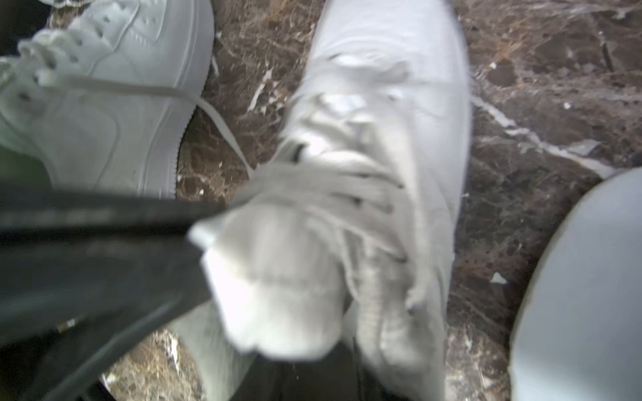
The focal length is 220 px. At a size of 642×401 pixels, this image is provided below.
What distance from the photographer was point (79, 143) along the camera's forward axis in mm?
144

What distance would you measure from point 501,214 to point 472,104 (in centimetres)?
6.9

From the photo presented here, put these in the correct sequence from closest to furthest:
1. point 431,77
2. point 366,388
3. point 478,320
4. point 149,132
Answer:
point 366,388, point 431,77, point 478,320, point 149,132

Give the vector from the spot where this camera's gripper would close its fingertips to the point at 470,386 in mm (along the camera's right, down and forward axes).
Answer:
(91, 50, 40)

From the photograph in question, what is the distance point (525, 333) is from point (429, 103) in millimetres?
124

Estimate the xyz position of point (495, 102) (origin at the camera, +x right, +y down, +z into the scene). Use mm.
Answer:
(114, -62, 144)

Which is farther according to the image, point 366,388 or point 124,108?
point 124,108

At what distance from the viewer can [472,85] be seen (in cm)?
14.9

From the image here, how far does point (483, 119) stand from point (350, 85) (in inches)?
4.28

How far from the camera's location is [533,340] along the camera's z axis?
0.118 m

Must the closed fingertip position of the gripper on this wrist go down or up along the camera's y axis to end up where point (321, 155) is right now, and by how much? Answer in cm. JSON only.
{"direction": "up", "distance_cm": 6.6}

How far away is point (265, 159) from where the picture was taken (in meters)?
0.196

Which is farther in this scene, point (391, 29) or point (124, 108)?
point (124, 108)

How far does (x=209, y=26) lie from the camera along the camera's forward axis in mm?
221

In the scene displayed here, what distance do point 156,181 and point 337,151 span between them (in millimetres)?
201

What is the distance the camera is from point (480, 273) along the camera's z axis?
13.8 cm

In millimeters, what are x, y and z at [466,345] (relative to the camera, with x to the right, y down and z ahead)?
(91, 79, 137)

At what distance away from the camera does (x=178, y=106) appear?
206mm

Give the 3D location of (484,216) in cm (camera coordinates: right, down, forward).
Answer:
(10.4, 0.6, 14.0)

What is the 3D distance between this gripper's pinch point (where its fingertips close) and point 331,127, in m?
0.078

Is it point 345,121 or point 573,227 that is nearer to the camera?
point 345,121

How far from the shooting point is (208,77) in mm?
227

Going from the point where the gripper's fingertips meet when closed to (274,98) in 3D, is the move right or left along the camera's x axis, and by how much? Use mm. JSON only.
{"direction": "left", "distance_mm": 39}

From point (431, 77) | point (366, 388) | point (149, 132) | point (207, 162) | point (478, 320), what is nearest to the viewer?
point (366, 388)

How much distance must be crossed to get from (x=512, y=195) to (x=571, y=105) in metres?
0.058

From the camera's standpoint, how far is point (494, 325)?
134 mm

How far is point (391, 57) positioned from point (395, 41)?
1.0 centimetres
